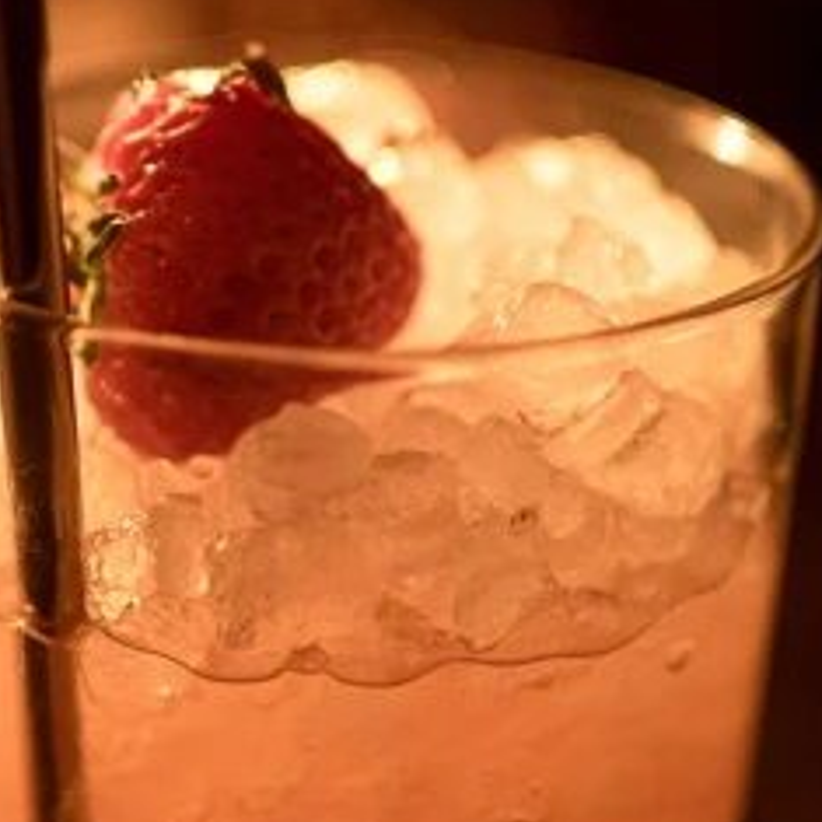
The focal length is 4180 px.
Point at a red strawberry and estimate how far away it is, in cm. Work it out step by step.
Pixel: (232, 253)
Edge pixels: (197, 452), (264, 57)
Apparent size = sqrt((264 - 197)^2 + (452 - 57)^2) = 401 px
Physical size ≈ 3.6 cm
Depth = focal length * physical size / apparent size = 4180 * 3.6 / 401 = 37.5 cm
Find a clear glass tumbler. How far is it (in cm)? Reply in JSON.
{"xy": [362, 764], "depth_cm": 37.0}
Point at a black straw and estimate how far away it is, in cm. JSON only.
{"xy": [15, 211], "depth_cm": 35.6}
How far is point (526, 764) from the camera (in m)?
0.37
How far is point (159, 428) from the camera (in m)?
0.36
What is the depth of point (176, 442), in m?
0.36
